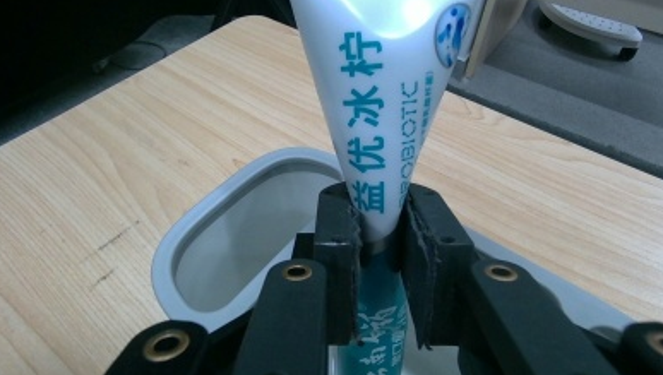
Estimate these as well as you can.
Of the two, the white cup at column 238, row 233 and pixel column 449, row 112, the farther is pixel column 449, row 112.
From the camera's viewpoint, the farther of pixel column 651, row 127 and pixel column 598, row 206 is pixel column 651, row 127.
The scene depth at pixel column 545, row 156 is 11.7 inches.
In this image, the depth of pixel column 648, row 55 is roughly 57.8 inches.
The actual distance between the white cup at column 238, row 233 and pixel column 651, row 127 is close to 61.0 inches.
